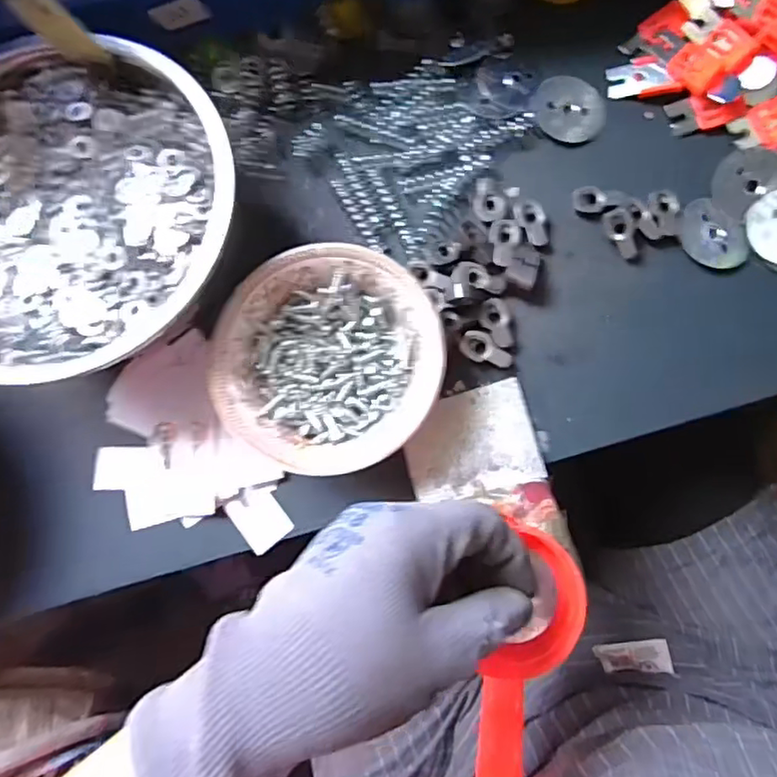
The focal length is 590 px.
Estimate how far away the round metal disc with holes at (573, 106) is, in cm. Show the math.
Endpoints: (530, 106), (606, 106)
Physical size ≈ 4.9 cm
Size in the image = 606 - 530 = 76 px
Distance = focal length * physical size / size in the image = 590 * 4.9 / 76 = 38.0 cm
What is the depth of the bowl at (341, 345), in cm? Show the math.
Endpoints: (210, 358), (446, 358)
Physical size ≈ 13.5 cm
Size in the image = 446 - 210 = 236 px
Distance = focal length * physical size / size in the image = 590 * 13.5 / 236 = 33.8 cm
